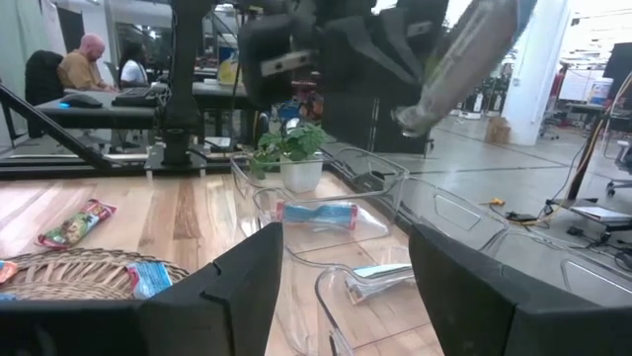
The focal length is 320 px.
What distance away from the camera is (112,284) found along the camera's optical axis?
347 mm

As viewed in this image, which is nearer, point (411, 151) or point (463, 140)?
point (411, 151)

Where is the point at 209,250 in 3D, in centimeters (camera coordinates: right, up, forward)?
(-14.8, -9.7, 43.7)

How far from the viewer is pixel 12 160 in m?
0.655

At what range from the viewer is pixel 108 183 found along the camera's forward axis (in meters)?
0.629

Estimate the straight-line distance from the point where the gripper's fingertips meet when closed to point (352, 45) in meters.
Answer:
0.173

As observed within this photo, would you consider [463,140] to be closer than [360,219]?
No

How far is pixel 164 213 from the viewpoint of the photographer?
530 millimetres

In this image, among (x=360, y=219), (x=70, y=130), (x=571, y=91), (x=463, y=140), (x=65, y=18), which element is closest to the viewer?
(x=360, y=219)

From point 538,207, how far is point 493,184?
0.536 m

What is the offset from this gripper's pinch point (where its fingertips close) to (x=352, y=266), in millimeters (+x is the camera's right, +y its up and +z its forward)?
(35, -97, 319)

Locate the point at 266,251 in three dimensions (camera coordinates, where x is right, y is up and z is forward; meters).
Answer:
(-0.013, -0.018, 0.082)

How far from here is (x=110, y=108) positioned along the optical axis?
1.071 meters

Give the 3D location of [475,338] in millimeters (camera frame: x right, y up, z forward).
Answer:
(35, -35, 70)

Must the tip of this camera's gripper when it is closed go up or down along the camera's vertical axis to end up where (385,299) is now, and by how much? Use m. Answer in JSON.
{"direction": "down", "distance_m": 0.120}

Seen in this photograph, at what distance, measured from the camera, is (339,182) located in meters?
0.748

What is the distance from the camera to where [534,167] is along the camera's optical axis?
3.958 meters

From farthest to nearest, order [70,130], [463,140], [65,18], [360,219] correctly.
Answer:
[463,140]
[65,18]
[70,130]
[360,219]

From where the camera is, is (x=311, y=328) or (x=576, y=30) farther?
(x=576, y=30)

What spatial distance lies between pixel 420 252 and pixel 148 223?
49.5cm

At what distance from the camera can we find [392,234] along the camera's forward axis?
0.522 meters

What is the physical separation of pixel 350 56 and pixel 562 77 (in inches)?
208.10

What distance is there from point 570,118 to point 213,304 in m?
5.433

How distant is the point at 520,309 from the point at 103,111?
1253mm

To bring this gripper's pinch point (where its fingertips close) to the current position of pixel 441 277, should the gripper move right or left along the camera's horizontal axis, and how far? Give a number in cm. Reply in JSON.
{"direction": "right", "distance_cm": 2.2}

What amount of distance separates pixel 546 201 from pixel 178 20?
351.9cm

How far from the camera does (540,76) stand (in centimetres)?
392.8
